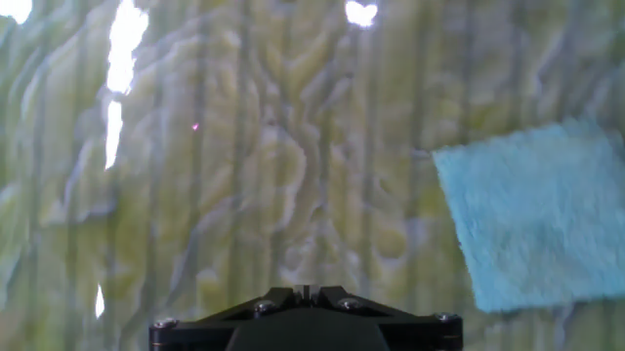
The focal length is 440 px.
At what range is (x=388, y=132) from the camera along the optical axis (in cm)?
38.7

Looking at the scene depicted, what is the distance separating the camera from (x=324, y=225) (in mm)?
392

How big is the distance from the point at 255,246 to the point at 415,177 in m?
0.15

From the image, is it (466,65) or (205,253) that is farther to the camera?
(205,253)

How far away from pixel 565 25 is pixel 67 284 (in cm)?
50.1

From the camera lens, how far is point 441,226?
38.0cm

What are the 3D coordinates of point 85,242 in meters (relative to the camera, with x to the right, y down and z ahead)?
(-0.217, 0.067, 0.418)

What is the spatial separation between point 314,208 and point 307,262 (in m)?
0.05

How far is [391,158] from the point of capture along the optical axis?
1.266 ft

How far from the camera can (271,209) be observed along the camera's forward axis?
39.8cm

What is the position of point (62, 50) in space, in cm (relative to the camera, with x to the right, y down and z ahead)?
(-24.2, -11.6, 42.3)

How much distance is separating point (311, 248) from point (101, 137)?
0.22 meters

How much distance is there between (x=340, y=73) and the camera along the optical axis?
1.287 ft

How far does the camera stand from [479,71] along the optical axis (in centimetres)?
37.8

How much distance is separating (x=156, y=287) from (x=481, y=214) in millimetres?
295

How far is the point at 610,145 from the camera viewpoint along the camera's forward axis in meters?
0.35

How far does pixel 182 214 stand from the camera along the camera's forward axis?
0.41 metres

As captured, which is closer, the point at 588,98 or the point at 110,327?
the point at 588,98

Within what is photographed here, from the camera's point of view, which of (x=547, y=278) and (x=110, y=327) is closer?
(x=547, y=278)

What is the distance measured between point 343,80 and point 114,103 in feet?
0.71

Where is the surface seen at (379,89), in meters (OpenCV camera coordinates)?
(0.056, -0.073, 0.388)
